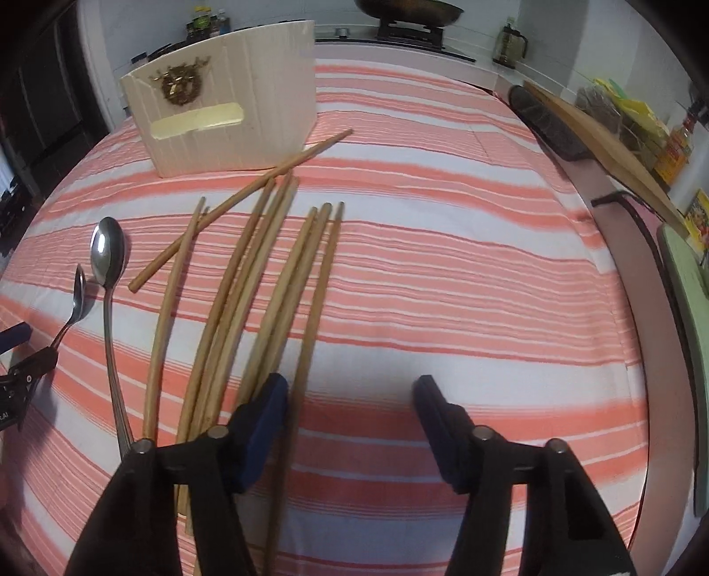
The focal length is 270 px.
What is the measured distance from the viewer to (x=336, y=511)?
0.094 m

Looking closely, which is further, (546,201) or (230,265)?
(546,201)

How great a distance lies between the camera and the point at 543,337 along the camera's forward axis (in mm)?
132

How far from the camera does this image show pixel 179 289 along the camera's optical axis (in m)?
0.143

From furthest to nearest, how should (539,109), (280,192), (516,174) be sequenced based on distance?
(539,109) > (516,174) > (280,192)

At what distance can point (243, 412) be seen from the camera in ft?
0.281

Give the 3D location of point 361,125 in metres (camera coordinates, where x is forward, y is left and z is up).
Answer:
(0.238, -0.012, 0.189)

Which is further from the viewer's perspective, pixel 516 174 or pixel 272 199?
pixel 516 174

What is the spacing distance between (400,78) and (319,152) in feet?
1.104

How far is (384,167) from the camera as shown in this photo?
0.655ft

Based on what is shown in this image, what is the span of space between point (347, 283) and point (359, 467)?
0.094 meters

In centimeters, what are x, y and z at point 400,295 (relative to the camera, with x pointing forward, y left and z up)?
(14.5, -2.7, 0.6)

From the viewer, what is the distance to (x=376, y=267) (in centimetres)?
15.3

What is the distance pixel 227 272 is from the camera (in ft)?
0.475

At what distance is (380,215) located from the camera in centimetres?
17.3

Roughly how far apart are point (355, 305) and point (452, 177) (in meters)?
0.146

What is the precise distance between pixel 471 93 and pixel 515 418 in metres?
0.527

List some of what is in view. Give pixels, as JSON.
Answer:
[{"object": "wooden board", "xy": [598, 132]}, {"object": "wok", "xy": [407, 9]}]
